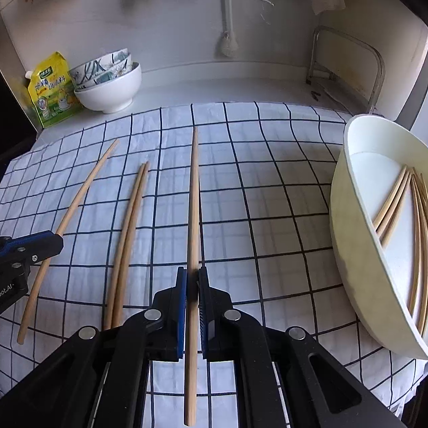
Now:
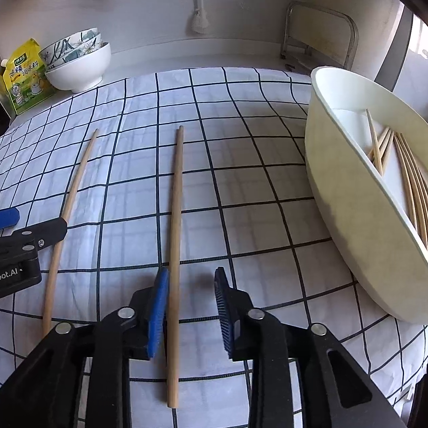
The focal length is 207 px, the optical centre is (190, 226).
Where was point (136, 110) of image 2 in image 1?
[174, 145]
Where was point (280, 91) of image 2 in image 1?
[308, 130]
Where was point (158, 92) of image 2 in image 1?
[194, 126]
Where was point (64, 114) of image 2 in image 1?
[98, 140]
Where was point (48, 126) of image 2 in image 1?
[82, 150]
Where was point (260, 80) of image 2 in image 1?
[291, 118]
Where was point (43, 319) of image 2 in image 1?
hidden
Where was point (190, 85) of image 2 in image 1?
[224, 121]
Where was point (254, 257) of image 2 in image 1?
[281, 301]
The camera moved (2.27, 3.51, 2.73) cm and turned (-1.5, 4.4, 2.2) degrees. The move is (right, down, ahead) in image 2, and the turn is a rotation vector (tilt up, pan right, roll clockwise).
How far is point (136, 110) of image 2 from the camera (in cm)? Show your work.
Same point in image 1: (174, 145)
Lens distortion: too large to triangulate
Depth by eye ≈ 22.7 cm
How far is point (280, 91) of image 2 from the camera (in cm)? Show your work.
Same point in image 1: (308, 130)
Lens distortion: too large to triangulate
Depth by eye ≈ 22.5 cm
